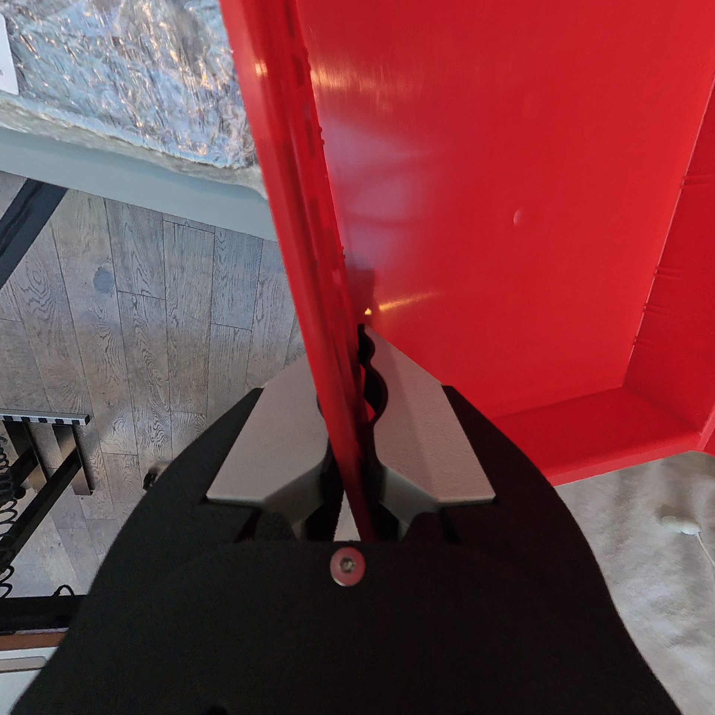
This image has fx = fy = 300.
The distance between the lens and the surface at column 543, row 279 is 6.7 inches.
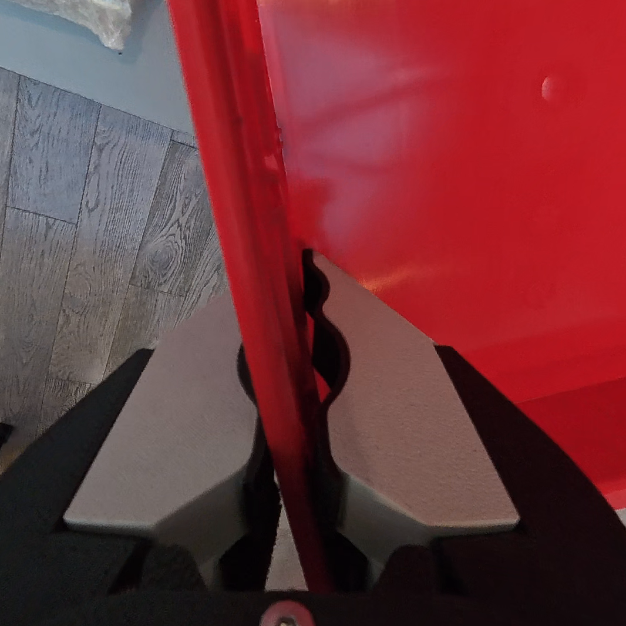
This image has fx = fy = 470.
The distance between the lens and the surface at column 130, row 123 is 43.2 inches.
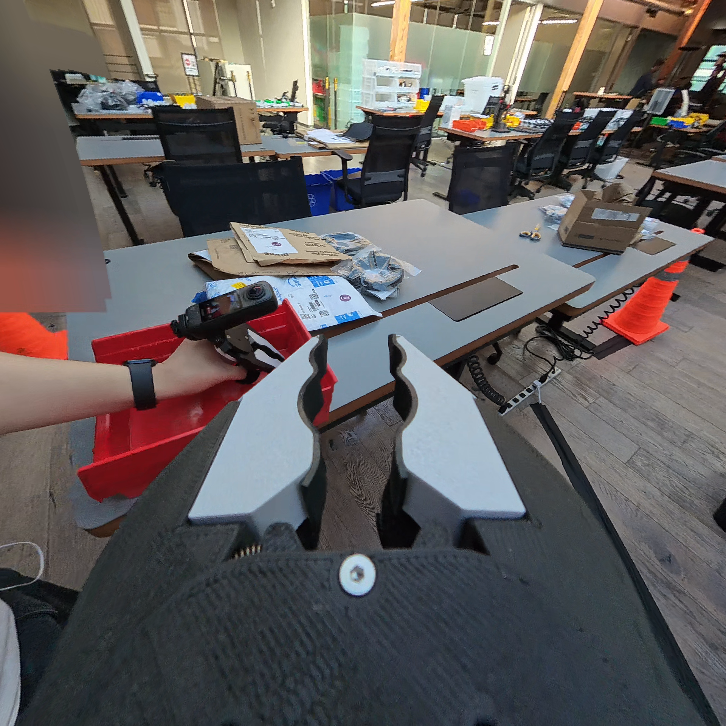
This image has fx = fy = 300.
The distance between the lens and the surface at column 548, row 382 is 70.0 inches.
